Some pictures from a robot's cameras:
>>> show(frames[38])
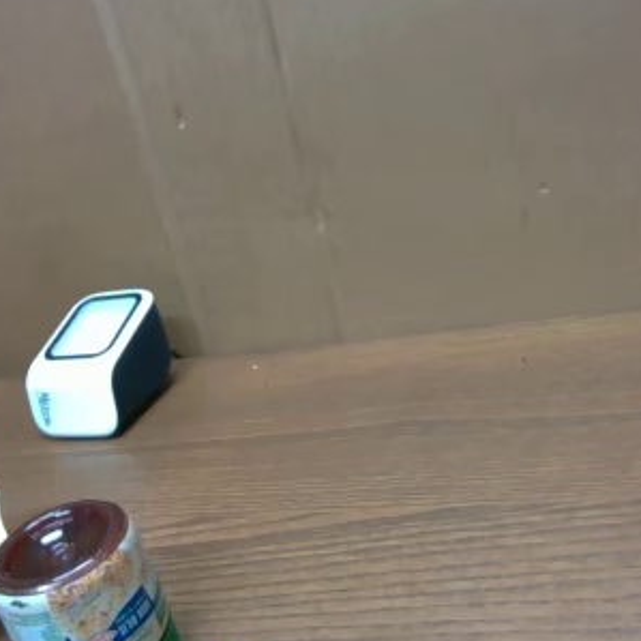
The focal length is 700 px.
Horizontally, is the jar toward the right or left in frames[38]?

left

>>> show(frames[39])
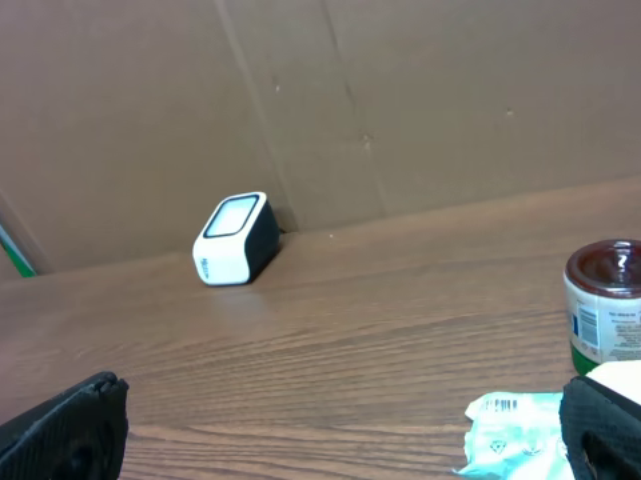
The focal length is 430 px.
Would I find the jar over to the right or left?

right

